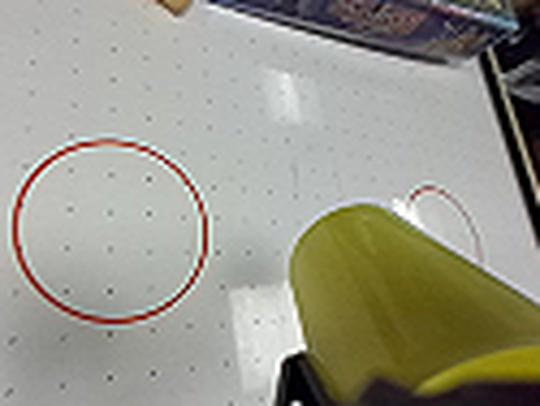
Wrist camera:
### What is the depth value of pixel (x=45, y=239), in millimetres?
Its depth is about 228 millimetres.

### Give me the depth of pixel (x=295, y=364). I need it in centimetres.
It's about 12.1 centimetres away.

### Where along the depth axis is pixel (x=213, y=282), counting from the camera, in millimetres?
About 275 millimetres from the camera.

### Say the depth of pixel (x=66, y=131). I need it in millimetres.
Pixel (x=66, y=131) sits about 253 millimetres away.

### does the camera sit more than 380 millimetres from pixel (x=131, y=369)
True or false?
False.

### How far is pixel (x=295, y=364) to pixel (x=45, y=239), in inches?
They're about 7.1 inches apart.

